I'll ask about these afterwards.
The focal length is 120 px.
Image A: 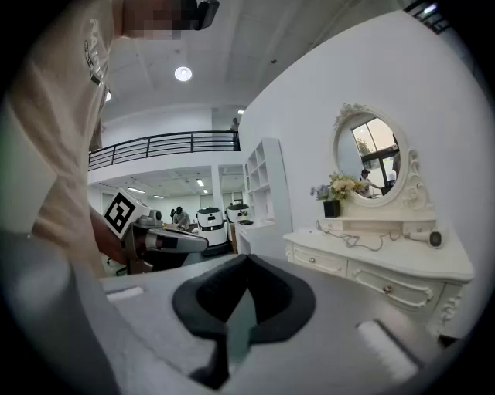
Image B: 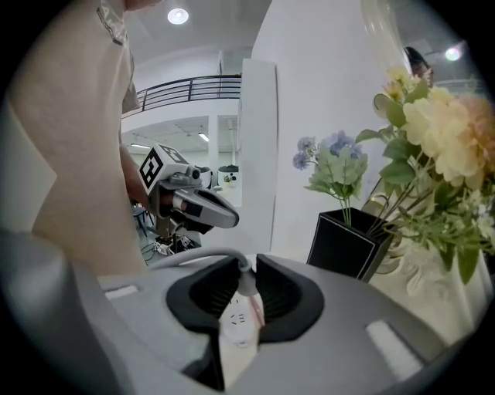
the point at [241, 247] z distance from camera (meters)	0.98
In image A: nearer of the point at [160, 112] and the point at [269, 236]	point at [269, 236]
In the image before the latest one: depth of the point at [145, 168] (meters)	2.94
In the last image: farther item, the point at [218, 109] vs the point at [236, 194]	point at [218, 109]
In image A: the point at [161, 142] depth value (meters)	3.23
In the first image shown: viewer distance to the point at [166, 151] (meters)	3.25
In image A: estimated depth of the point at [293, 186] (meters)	1.41
